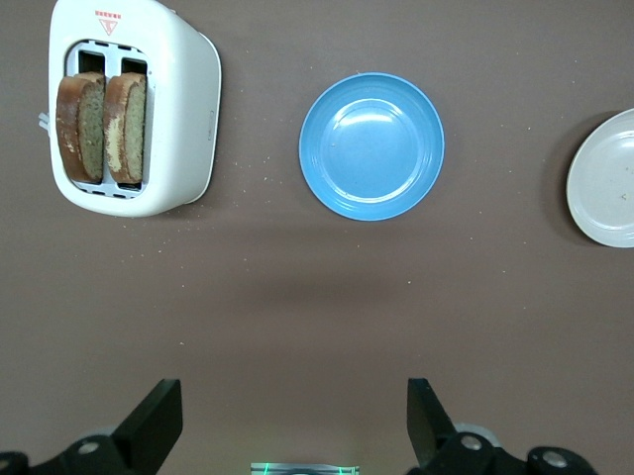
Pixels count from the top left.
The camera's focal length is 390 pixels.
**Give the depth of pixel (269, 271) relative to the camera. Reply in plain English.**
Pixel (269, 271) sits 59.5 centimetres from the camera.

**Give me the depth of pixel (226, 237). Reply in plain English.**
The distance from the camera to pixel (226, 237) is 58.1 centimetres.

**Please tell me the depth of pixel (315, 216) as seen from the camera. Reply in plain English.**
The camera is separated from pixel (315, 216) by 57.2 centimetres.

